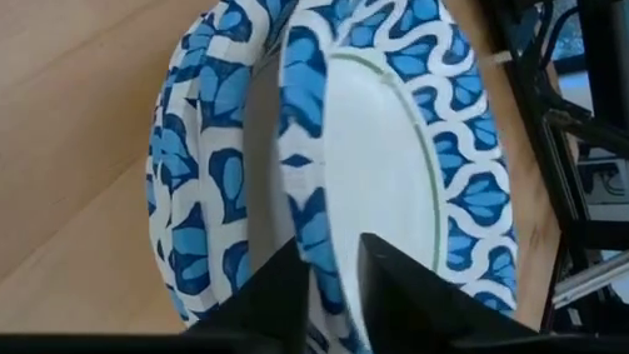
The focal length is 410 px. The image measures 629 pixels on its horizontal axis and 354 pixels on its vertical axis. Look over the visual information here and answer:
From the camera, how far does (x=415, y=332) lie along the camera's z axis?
0.208 ft

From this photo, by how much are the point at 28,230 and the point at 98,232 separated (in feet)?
0.074

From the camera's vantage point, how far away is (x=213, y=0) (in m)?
0.184

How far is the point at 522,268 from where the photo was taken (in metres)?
0.464

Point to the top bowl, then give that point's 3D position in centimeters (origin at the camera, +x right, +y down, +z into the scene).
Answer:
(382, 138), at (3.4, -2.0, 20.7)

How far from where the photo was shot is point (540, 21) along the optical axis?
0.476 meters

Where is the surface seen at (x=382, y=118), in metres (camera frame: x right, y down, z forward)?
(0.033, -0.029, 0.202)

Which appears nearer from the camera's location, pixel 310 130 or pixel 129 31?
pixel 310 130

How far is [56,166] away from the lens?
135 mm

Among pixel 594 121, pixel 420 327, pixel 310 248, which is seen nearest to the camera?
pixel 420 327

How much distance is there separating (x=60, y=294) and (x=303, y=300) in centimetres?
10.7

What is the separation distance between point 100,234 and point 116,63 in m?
0.065

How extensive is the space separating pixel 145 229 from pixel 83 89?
5.8cm

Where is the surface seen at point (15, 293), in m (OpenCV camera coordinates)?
(-0.098, 0.038, 0.126)

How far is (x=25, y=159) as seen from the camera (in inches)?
5.05

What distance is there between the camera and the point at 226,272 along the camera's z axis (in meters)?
0.107

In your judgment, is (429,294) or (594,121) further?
(594,121)

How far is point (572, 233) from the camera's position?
0.568 m
